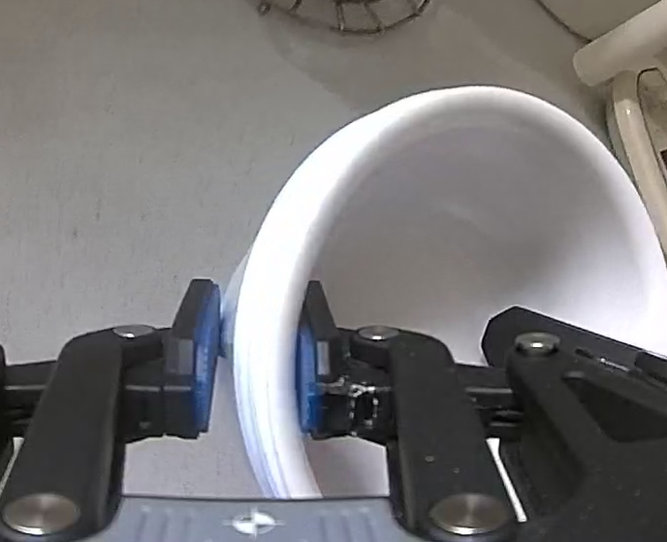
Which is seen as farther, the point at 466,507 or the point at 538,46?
the point at 538,46

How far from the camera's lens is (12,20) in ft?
0.87

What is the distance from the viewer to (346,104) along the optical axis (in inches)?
13.66

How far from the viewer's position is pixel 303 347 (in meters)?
0.12

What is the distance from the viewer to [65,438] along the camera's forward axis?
7.6 centimetres

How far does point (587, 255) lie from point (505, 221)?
2.4 cm

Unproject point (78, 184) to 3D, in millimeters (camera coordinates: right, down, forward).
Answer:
(-99, -32, 269)

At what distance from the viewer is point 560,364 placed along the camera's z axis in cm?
10.5

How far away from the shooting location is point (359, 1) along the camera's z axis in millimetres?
355

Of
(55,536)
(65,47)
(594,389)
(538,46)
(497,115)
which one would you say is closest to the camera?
(55,536)

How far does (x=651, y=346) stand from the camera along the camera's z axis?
0.18 metres

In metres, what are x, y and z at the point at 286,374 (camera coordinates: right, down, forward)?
(-0.008, 0.018, 0.123)

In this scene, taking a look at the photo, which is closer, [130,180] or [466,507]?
[466,507]

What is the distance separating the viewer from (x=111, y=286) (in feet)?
0.88

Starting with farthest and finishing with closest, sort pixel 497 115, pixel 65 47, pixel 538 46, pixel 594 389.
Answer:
pixel 538 46, pixel 65 47, pixel 497 115, pixel 594 389

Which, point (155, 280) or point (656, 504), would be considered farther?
point (155, 280)

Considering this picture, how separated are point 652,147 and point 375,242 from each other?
0.31m

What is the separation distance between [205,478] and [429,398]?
200 mm

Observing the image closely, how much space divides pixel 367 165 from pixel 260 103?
7.74 inches

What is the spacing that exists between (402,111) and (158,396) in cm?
7.5

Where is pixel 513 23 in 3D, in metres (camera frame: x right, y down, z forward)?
(0.117, -0.152, 0.431)

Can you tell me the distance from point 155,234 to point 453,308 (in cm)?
13.5

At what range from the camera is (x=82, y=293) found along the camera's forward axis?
26.2 cm
